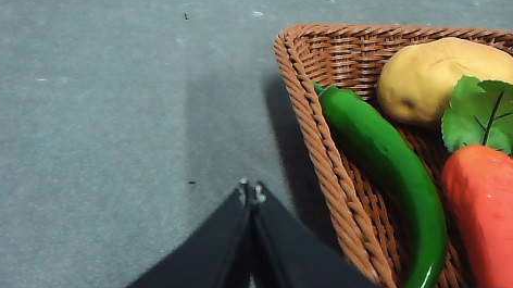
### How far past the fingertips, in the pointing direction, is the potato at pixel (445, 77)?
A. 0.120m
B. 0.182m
B.

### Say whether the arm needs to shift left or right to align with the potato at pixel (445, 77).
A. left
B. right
B.

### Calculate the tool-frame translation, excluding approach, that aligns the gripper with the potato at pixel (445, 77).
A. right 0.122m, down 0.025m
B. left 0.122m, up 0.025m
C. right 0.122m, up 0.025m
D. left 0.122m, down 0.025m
A.

